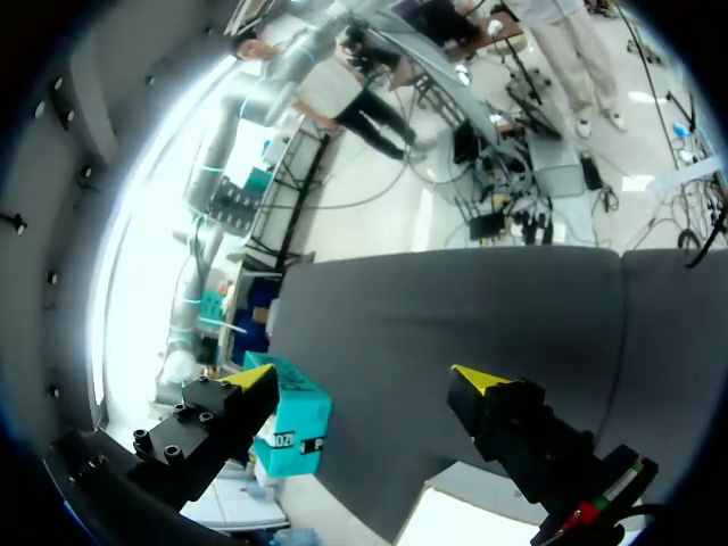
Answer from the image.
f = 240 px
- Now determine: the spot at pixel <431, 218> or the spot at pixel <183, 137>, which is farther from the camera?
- The more distant is the spot at pixel <183, 137>.
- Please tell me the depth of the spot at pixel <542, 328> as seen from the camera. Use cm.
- Looks like 28.6 cm.
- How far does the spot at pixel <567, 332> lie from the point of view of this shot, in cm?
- Looks like 25.1 cm.
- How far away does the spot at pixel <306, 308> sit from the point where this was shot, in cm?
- 85.5 cm from the camera.
